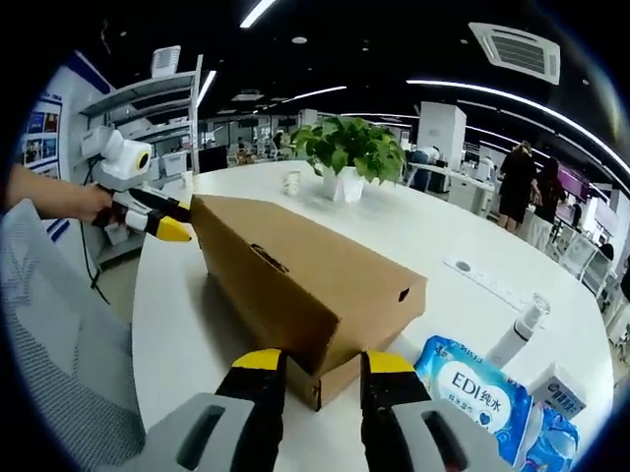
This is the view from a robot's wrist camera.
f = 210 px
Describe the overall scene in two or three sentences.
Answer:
A gripper with yellow-tipped fingers reaches over a white table in a large, busy office, with a brown cardboard box in front of it. A hand on the left holds another yellow-tipped device by the box, and the table also holds a leafy plant and a few small items. People, desks and shelves are visible in the background under a dark ceiling with strip lights.
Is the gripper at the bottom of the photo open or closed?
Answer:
Open
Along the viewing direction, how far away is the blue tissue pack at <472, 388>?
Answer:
approximately 134 millimetres
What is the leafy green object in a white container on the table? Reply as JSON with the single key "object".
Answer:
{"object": "potted plant"}
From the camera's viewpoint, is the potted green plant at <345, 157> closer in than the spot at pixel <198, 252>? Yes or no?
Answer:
no
